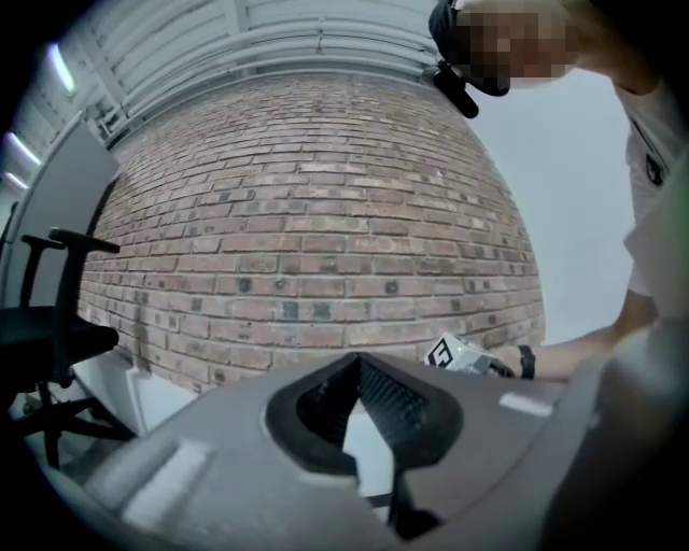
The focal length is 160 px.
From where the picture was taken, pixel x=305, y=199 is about 43.2cm away.
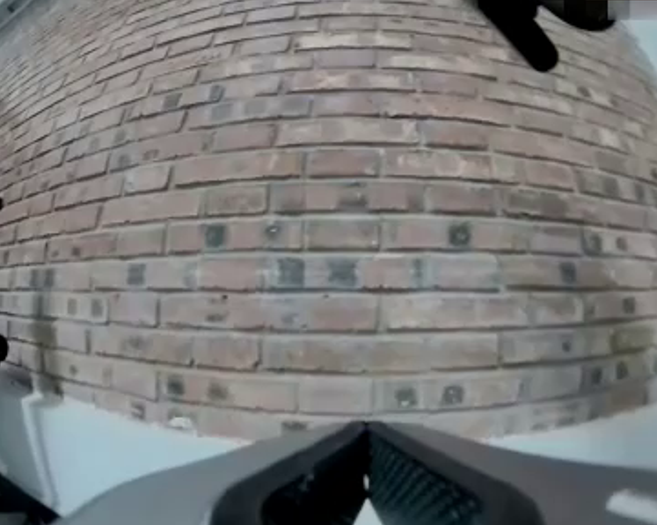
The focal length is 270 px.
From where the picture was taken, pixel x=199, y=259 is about 40.4cm away.
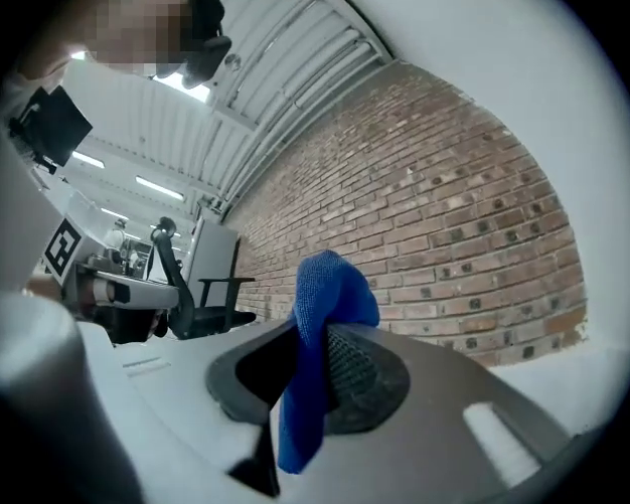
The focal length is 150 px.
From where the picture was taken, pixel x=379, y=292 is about 54.6cm away.
